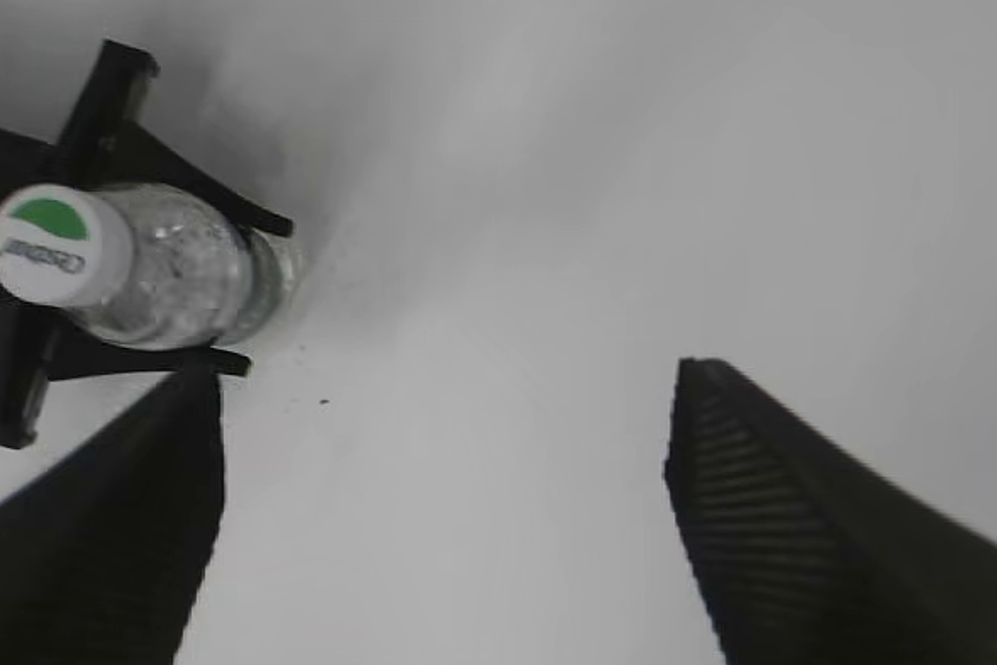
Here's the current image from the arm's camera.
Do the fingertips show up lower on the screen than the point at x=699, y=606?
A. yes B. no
B
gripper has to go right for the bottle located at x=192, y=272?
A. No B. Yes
A
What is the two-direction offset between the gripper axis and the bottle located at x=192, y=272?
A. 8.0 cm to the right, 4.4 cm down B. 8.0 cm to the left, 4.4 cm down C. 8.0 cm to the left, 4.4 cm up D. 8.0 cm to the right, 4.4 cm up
B
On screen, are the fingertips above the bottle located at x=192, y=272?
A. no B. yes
A
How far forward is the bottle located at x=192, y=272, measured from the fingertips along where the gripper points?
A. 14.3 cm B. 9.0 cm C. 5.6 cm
A
